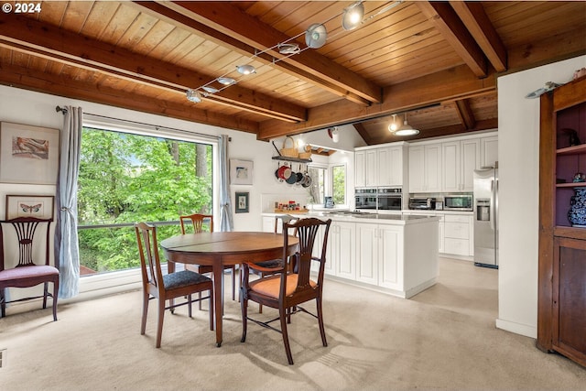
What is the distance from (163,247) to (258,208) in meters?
2.76

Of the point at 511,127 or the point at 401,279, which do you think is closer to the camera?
the point at 511,127

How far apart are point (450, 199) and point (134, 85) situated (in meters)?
5.68

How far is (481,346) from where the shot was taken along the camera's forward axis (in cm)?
225

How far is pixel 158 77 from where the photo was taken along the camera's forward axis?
113 inches

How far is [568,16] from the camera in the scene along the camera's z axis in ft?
6.93

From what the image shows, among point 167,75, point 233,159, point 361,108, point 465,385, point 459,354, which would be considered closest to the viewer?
point 465,385

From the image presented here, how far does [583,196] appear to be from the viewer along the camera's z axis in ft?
6.80

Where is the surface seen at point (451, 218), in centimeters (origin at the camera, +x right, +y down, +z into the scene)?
(306, 44, 556)

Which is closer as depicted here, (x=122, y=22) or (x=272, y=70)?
(x=122, y=22)

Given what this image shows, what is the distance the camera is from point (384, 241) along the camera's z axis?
3.50 m

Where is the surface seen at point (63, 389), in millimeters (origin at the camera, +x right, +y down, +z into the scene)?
(-1398, 1183, 1761)

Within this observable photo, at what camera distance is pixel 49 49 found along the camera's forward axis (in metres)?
2.28

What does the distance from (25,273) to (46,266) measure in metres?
0.28

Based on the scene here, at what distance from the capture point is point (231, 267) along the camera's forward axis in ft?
12.0

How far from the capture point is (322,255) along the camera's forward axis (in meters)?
2.37

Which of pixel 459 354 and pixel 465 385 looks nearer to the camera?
pixel 465 385

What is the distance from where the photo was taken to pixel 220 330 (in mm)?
2270

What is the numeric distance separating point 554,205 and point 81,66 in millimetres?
4019

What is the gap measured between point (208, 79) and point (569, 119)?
3332mm

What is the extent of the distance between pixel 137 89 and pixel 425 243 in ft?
13.5

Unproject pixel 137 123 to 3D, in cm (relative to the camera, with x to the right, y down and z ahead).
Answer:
(-203, -95, 378)

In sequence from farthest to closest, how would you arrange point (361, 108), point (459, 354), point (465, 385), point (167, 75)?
1. point (361, 108)
2. point (167, 75)
3. point (459, 354)
4. point (465, 385)
